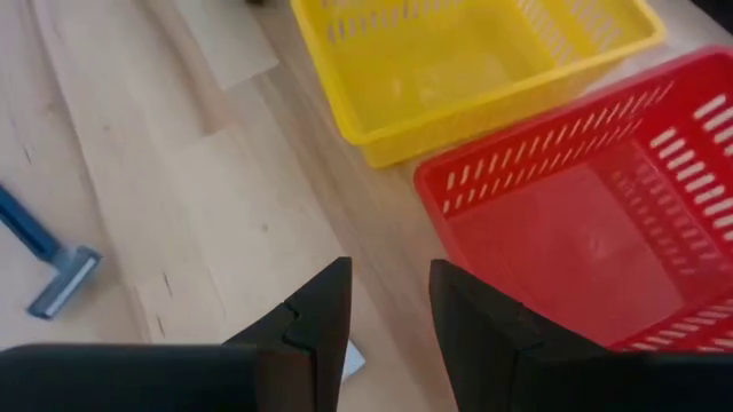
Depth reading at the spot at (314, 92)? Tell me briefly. In camera coordinates, the spot at (314, 92) has a depth of 0.231 m.
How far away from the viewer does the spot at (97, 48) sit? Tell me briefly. The camera is separated from the spot at (97, 48) by 0.252 m.
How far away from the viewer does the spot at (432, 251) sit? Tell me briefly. The spot at (432, 251) lies at roughly 0.195 m from the camera.
